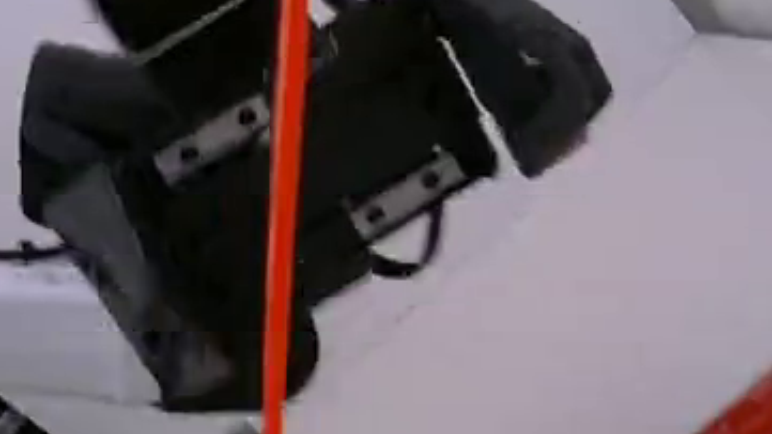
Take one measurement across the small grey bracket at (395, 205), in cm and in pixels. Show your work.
Real size ≈ 3.8 cm
Endpoints: (358, 232), (457, 161)
Size in pixels = √((457 − 358)² + (232 − 161)²) = 122 px
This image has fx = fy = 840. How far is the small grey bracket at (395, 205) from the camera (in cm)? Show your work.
Distance = focal length × real size / size in pixels = 840 × 3.8 / 122 = 26.2 cm
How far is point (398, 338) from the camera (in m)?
0.866
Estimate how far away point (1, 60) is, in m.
0.787
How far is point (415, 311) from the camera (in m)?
0.879
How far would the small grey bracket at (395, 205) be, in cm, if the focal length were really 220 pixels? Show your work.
Distance = focal length × real size / size in pixels = 220 × 3.8 / 122 = 6.9 cm
